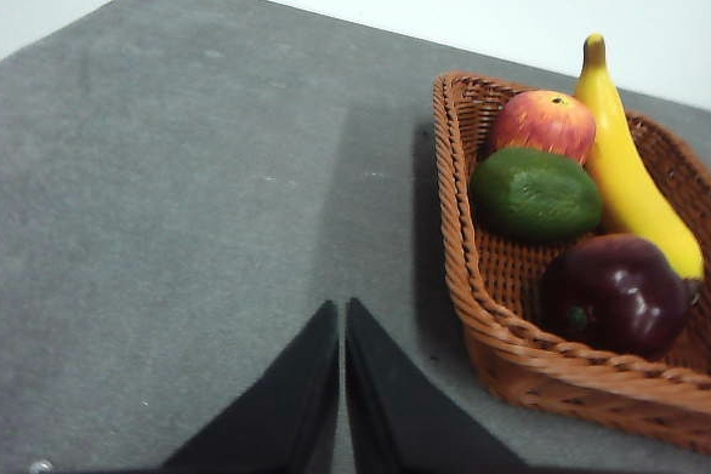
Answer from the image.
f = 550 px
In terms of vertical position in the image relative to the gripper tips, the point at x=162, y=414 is further down.
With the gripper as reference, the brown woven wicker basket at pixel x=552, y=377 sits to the right.
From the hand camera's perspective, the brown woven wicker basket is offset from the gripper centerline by 71 millimetres down.
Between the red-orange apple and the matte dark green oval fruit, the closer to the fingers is the matte dark green oval fruit.
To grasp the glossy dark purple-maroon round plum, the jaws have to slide right.
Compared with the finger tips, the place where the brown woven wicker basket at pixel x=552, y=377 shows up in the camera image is lower.
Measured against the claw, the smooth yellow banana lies right.
